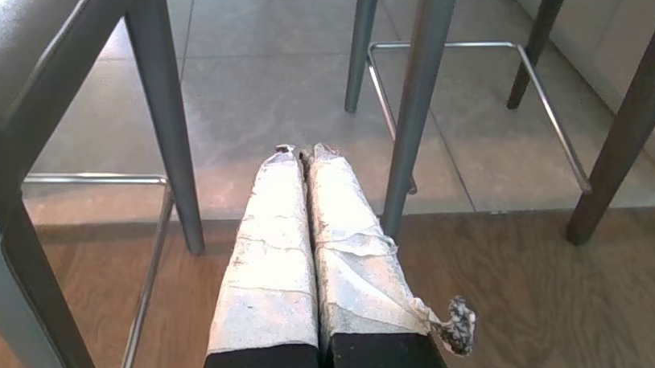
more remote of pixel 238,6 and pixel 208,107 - Pixel 238,6
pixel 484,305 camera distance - 0.9m
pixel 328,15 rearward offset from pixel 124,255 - 0.7m
